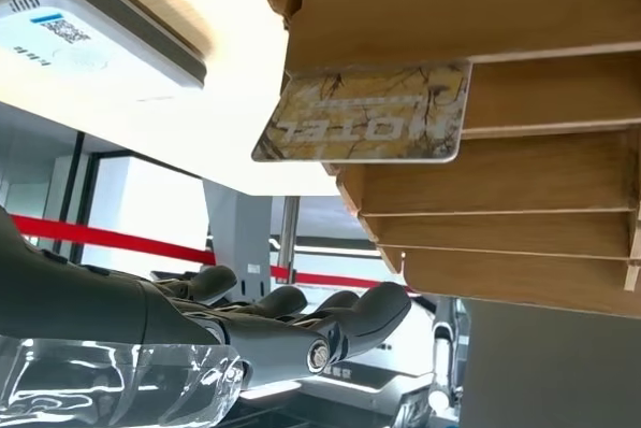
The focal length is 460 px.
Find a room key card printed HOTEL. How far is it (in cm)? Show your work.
Position in the image: (365, 116)
Endpoints: (273, 114), (464, 112)
Span in pixels = √((464 − 273)² + (114 − 112)²) = 191 px
Actual span ≈ 5.2 cm
Depth = focal length × actual span ÷ span in pixels = 460 × 5.2 ÷ 191 = 12.5 cm
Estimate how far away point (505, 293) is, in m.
0.211
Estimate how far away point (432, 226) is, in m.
0.208
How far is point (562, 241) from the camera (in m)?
0.180
